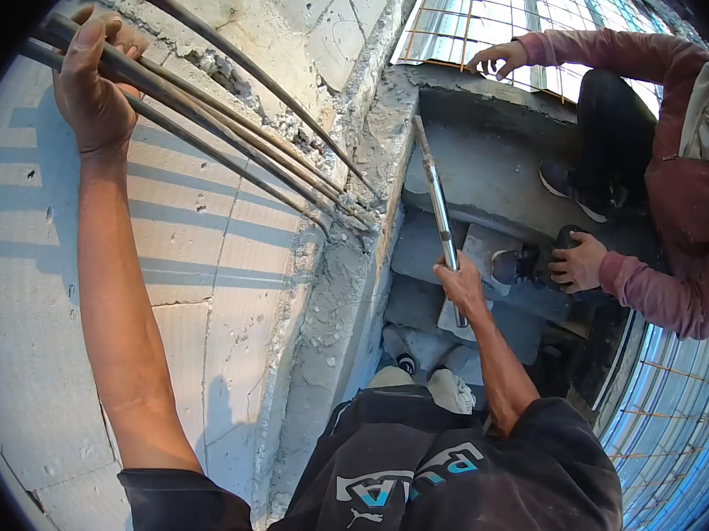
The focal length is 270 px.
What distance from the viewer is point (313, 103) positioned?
0.466 m

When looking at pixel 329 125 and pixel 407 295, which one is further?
pixel 407 295

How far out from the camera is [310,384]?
0.688 metres

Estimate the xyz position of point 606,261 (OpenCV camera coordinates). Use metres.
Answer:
(0.422, -0.014, 0.310)

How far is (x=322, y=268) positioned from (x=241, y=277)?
27.3 centimetres

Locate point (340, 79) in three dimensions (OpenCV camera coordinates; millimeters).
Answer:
(-39, -430, 523)

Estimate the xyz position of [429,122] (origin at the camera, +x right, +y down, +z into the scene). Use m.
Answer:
(0.234, -0.467, 0.767)

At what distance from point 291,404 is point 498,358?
22.80 inches

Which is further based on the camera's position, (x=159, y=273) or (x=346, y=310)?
(x=346, y=310)

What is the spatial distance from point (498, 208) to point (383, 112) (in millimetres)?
427

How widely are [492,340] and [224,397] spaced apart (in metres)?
0.509

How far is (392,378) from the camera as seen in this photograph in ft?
2.946

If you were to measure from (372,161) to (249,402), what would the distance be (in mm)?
662

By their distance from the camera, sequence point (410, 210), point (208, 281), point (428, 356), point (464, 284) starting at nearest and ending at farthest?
point (208, 281) → point (464, 284) → point (410, 210) → point (428, 356)

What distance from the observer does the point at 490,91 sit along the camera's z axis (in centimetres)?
56.2

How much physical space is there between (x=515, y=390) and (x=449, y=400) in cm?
31.8

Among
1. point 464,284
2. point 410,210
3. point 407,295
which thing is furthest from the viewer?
point 407,295

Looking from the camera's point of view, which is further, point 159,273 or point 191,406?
point 191,406

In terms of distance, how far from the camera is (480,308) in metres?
0.433

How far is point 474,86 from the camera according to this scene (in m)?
0.578

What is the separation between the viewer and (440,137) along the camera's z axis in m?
0.754

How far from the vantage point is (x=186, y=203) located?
0.292m

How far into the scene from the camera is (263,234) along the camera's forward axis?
465mm
